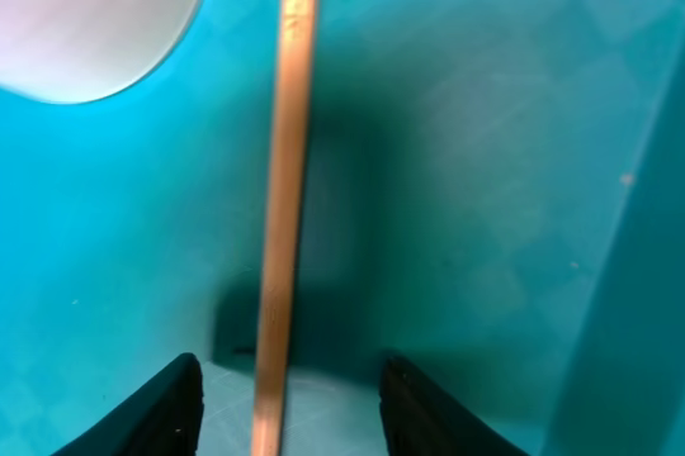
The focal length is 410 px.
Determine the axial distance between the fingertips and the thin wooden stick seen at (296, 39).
around 27 mm
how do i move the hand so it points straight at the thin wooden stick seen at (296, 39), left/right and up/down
right 1 mm; up 71 mm
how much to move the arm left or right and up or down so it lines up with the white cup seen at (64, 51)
left 43 mm; up 69 mm
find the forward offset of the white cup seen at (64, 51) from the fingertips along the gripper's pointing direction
around 12 mm
